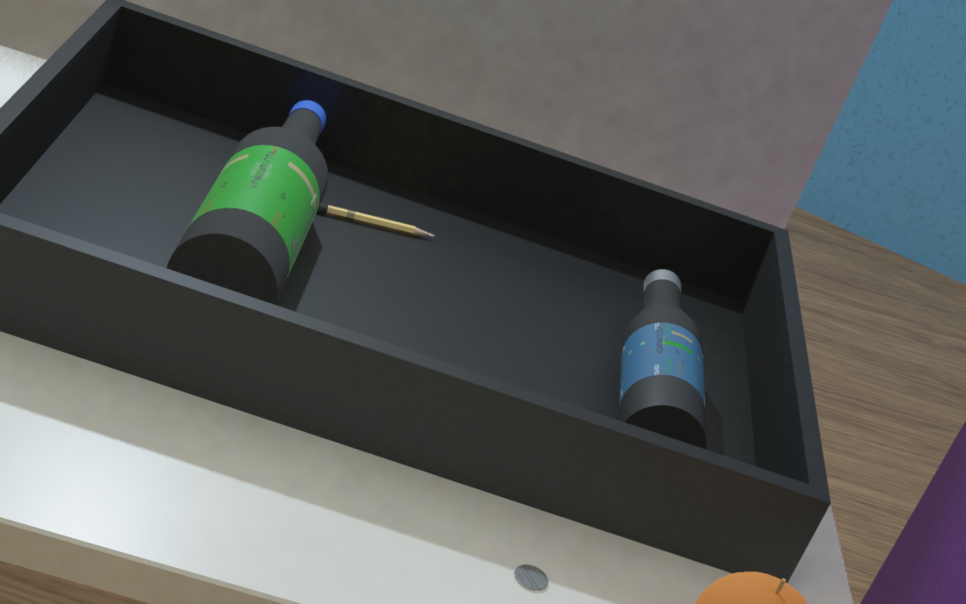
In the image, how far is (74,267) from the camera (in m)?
1.000

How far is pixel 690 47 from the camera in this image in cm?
146.5

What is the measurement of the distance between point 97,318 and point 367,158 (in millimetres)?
404

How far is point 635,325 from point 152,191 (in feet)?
1.245

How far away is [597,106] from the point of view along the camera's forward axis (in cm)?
149.6

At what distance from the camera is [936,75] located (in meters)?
3.136

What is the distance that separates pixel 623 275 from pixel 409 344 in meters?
0.272

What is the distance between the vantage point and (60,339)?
1.026 metres

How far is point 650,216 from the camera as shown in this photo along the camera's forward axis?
136.9 cm

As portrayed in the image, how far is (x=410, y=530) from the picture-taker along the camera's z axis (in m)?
0.990

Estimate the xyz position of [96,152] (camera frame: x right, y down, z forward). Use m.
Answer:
(-0.300, -0.116, 1.258)

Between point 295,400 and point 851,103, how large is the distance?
2.387m

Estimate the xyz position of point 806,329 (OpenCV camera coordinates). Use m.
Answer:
(0.571, 0.049, 2.861)

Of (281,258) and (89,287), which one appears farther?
(281,258)

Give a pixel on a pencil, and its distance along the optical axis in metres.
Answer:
(371, 220), 1.296 metres

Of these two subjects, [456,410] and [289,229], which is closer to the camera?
[456,410]

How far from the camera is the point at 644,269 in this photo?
54.85 inches

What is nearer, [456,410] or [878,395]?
[456,410]
